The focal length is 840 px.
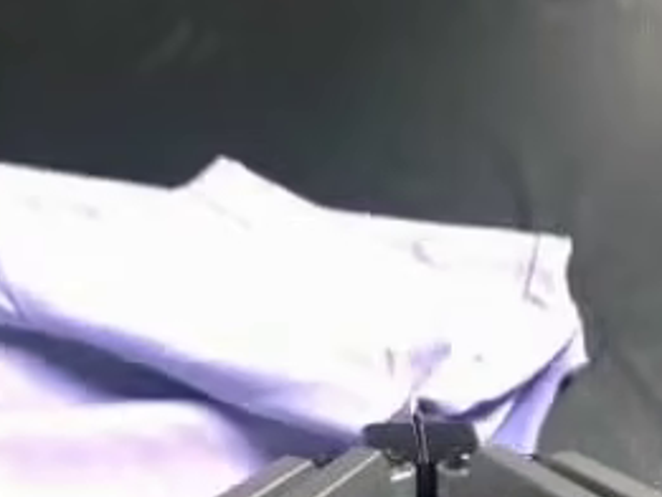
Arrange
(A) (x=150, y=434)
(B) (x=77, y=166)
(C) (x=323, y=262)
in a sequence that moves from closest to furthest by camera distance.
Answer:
(A) (x=150, y=434) → (C) (x=323, y=262) → (B) (x=77, y=166)

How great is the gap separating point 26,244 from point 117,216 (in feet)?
0.12

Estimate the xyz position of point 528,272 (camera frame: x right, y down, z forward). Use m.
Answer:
(0.073, 0.009, 0.303)

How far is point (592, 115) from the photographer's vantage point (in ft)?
1.24

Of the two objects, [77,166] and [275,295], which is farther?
[77,166]

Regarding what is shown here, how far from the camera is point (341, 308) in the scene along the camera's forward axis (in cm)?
29.1

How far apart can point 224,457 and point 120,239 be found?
0.282 feet

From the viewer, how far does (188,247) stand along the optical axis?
30.4cm

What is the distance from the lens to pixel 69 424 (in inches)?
10.32

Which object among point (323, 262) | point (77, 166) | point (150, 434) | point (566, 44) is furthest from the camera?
point (566, 44)

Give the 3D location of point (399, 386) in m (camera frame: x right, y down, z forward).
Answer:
(0.022, 0.044, 0.264)

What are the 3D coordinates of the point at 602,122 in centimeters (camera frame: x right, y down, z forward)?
(12.4, -5.7, 37.3)

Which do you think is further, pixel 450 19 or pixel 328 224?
pixel 450 19

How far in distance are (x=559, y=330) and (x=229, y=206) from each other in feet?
0.43

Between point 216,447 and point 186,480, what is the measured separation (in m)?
0.01

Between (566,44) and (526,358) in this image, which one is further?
(566,44)

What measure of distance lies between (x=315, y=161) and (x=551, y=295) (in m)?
0.12

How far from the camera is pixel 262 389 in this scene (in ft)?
0.88

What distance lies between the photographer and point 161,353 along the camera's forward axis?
0.880 ft

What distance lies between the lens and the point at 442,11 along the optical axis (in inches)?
17.08

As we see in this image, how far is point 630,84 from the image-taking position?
15.43 inches

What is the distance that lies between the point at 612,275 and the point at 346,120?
0.447 ft

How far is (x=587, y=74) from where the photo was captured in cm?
39.8
